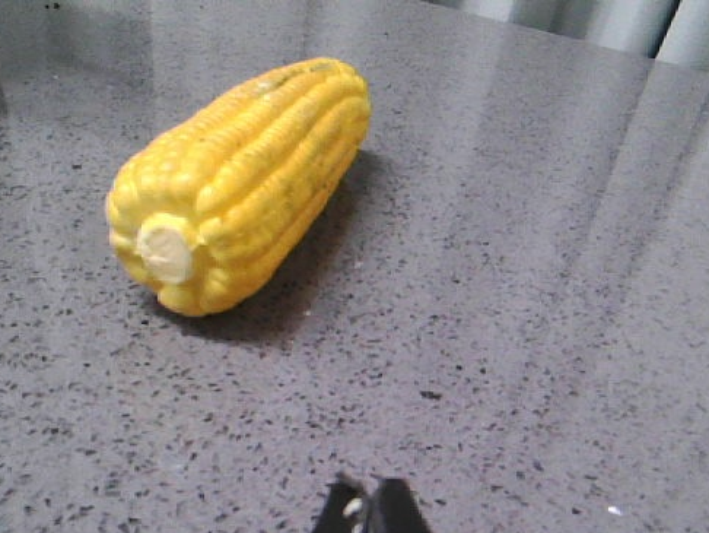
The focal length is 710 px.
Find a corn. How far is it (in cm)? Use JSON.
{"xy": [212, 205], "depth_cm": 18.4}
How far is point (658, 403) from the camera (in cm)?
22.5
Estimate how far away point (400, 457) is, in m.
0.185
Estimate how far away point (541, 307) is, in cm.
25.7
